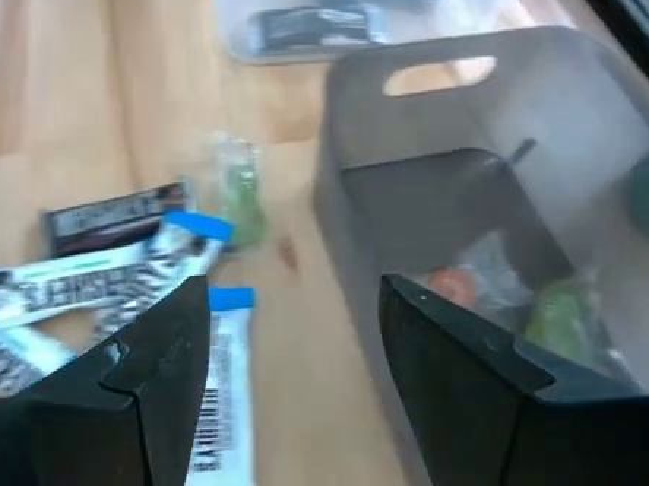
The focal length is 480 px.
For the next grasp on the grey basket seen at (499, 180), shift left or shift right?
right

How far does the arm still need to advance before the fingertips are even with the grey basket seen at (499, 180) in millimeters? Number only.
166

